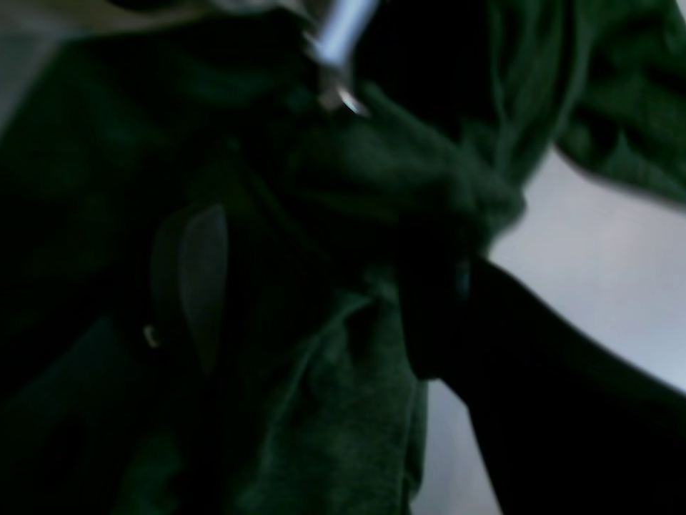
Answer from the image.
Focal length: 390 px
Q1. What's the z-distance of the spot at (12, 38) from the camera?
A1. Maybe 0.198 meters.

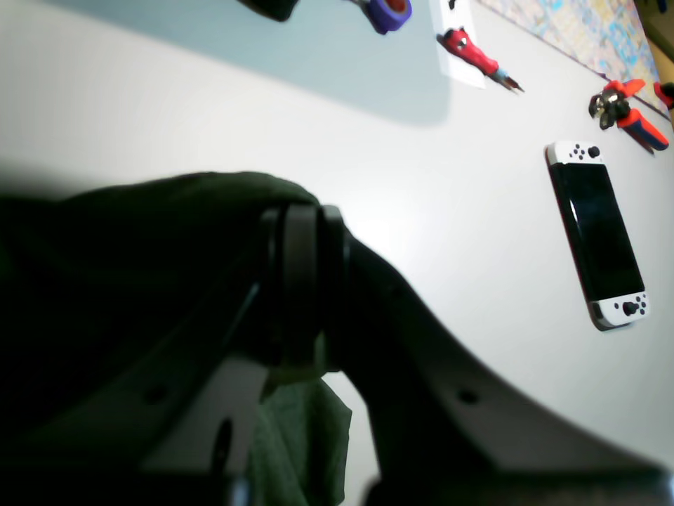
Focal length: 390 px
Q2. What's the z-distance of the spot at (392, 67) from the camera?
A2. Maybe 0.388 meters.

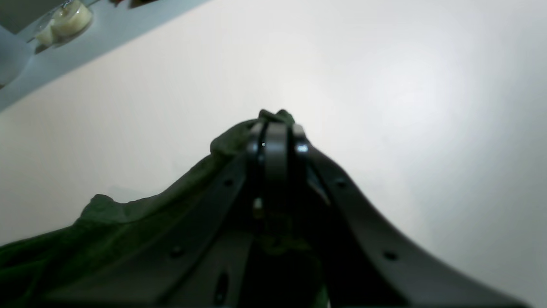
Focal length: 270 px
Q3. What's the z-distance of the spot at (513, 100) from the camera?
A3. Maybe 0.196 meters.

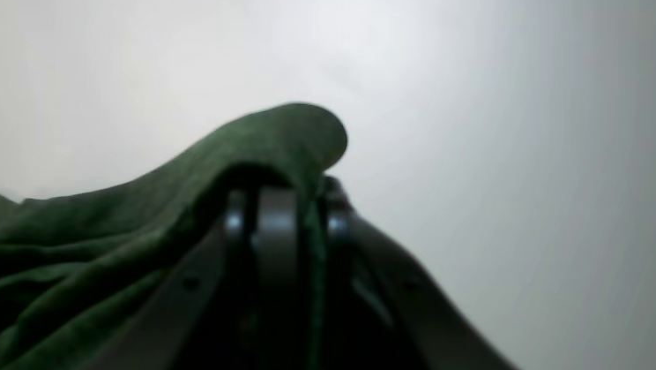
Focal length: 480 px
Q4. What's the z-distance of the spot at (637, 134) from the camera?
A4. Maybe 0.169 meters.

